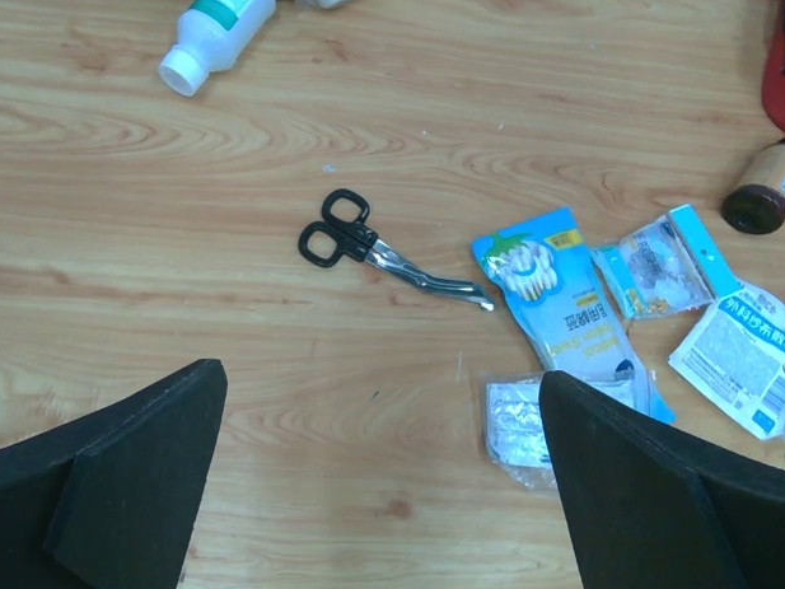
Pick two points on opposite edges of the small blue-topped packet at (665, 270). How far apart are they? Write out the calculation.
True size ≈ 7.0 cm
Edges: (644, 227), (686, 310)
Apparent size = √((686 - 644)² + (310 - 227)²) = 93 px
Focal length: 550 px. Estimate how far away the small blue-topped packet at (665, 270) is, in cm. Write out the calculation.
Distance from the camera = focal length × true size / apparent size = 550 × 7.0 / 93 = 41.4 cm
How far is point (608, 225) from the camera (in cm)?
43.3
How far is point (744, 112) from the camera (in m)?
0.482
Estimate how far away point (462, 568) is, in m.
0.355
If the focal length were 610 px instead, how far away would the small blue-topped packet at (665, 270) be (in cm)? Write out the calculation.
Distance from the camera = focal length × true size / apparent size = 610 × 7.0 / 93 = 45.9 cm
